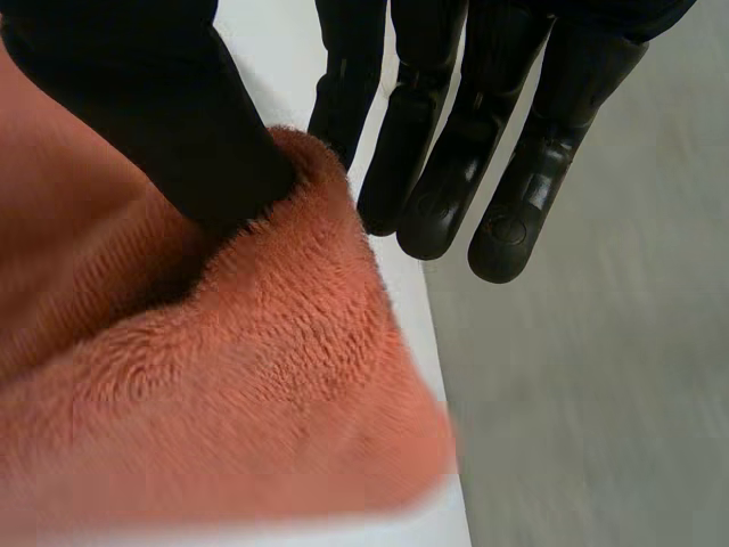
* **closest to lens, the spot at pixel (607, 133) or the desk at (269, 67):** desk at (269, 67)
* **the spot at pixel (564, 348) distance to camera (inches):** 24.5
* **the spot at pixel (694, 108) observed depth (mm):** 647
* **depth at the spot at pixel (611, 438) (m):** 0.561
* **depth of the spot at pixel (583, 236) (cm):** 66.2
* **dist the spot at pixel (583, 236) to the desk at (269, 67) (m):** 0.497
